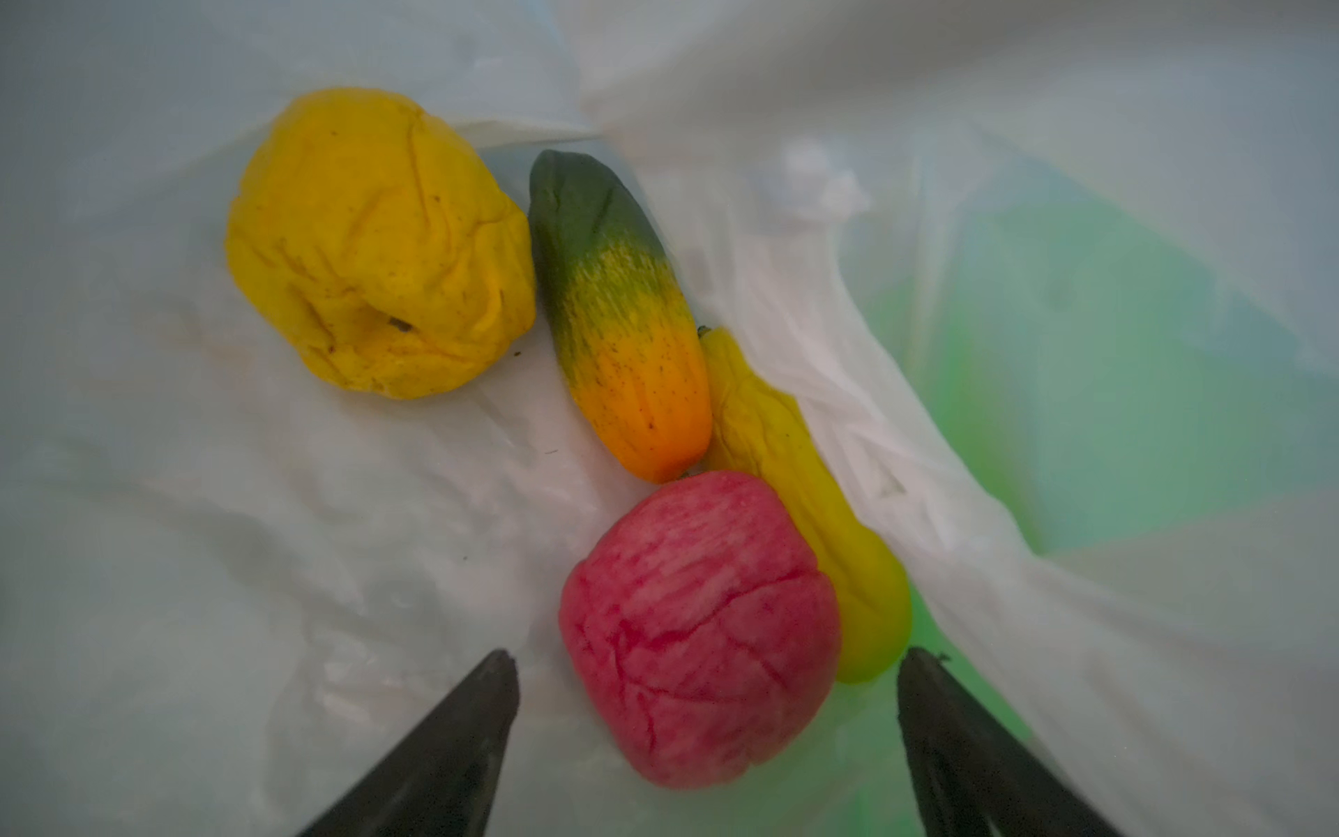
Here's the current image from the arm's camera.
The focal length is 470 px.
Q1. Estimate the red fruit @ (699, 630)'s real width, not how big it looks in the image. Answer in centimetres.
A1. I'd say 6.5 centimetres.

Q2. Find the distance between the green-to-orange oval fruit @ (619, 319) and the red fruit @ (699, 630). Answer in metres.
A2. Somewhere around 0.082 metres.

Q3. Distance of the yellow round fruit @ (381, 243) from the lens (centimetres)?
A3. The yellow round fruit @ (381, 243) sits about 10.8 centimetres away.

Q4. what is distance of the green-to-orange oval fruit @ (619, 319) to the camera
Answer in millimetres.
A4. Maybe 138 millimetres.

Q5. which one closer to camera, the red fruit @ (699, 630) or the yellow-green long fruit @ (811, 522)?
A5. The closer one is the red fruit.

